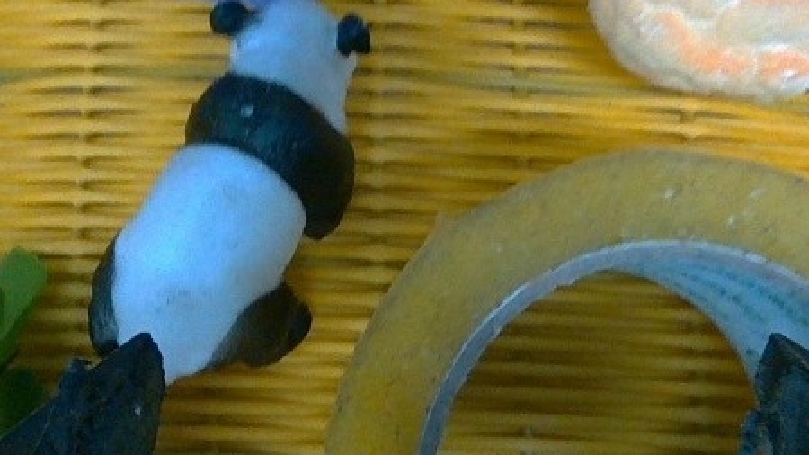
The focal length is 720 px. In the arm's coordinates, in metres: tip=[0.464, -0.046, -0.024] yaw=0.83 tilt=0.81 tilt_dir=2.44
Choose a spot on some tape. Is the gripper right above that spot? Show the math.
Tape: pixel (773, 254)
Going straight down, the gripper lands at: (455, 366)
Gap right in the picture ≈ 0.051 m
Gap up in the picture ≈ 0.018 m
Picture right, in the arm's axes = (cos(yaw), sin(yaw)) = (cos(0.83), sin(0.83)) = (0.675, 0.738)
Picture up, in the arm's axes = (-sin(yaw), cos(yaw)) = (-0.738, 0.675)
Move = gap right × picture right + gap up × picture up = 0.051 × (0.675, 0.738) + 0.018 × (-0.738, 0.675) = (0.021, 0.050) m
Target = tip + move = (0.464, -0.046) + (0.021, 0.050) = (0.485, 0.004) m
Length of the move = √(0.021² + 0.050²) = 0.054 m
Lined up (within 0.02 m)? 0.054 ≥ 0.02, so no
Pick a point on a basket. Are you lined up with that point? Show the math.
Basket: pixel (31, 142)
Going straight down, the gripper lands at: (455, 366)
Gap right in the picture ≈ -0.096 m
Gap up in the picture ≈ 0.055 m
Picture right, in the arm's axes = (cos(yaw), sin(yaw)) = (cos(0.83), sin(0.83)) = (0.675, 0.738)
Picture up, in the arm's axes = (-sin(yaw), cos(yaw)) = (-0.738, 0.675)
Move = gap right × picture right + gap up × picture up = -0.096 × (0.675, 0.738) + 0.055 × (-0.738, 0.675) = (-0.105, -0.034) m
Target = tip + move = (0.464, -0.046) + (-0.105, -0.034) = (0.359, -0.080) m
Length of the move = √((-0.105)² + (-0.034)²) = 0.110 m
Lined up (within 0.02 m)? 0.110 ≥ 0.02, so no
